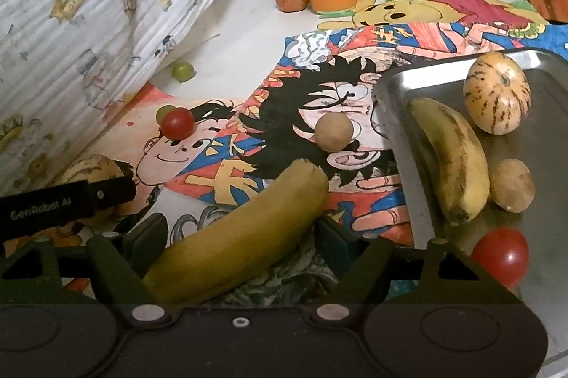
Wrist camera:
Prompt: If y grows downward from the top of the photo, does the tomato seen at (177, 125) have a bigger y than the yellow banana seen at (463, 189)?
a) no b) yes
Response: a) no

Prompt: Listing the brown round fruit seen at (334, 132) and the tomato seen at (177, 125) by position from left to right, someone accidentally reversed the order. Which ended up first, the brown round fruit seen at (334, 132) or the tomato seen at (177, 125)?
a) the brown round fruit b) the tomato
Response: a) the brown round fruit

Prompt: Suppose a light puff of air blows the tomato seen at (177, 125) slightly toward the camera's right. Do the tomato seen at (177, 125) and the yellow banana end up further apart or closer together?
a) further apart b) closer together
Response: b) closer together

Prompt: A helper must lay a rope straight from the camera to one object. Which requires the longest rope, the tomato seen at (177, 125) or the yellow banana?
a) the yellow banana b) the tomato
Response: b) the tomato

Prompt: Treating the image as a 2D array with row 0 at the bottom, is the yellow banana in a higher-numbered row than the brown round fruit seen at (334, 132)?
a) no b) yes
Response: a) no

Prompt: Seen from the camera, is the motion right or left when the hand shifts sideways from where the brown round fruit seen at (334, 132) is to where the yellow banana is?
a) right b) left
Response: a) right

